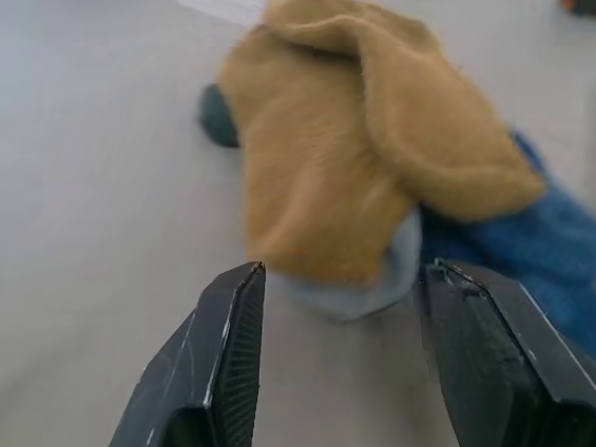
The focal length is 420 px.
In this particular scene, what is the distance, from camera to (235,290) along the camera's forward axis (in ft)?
0.259

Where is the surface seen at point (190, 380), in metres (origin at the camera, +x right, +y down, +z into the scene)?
(-0.016, 0.023, 0.062)

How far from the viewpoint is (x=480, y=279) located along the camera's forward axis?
0.075m

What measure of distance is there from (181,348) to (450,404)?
0.171 ft

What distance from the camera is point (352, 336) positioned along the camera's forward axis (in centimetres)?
13.2

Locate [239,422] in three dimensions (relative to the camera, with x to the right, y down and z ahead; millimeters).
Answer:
(-10, 34, 70)

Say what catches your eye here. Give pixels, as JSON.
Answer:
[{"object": "yellow sock", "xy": [334, 147]}]

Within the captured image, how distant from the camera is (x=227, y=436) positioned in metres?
0.063

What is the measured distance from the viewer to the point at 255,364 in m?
0.083

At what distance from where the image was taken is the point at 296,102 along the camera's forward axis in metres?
0.161

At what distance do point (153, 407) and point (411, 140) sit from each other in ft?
0.329

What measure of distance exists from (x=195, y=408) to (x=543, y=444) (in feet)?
0.163

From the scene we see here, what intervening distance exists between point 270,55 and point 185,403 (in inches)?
6.47

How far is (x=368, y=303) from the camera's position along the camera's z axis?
0.122 metres

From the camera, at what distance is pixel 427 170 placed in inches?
4.74
